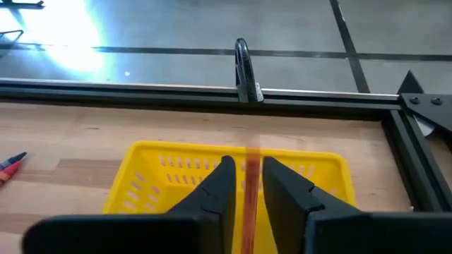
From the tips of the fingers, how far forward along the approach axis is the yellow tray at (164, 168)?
65mm forward.
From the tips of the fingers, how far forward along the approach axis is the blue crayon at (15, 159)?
102mm forward.
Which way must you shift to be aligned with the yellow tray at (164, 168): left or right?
Left, as far as I can tell.
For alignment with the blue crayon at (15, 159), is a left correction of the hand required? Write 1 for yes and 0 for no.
1
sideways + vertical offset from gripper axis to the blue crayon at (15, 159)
Move the gripper 224mm left and 53mm down.
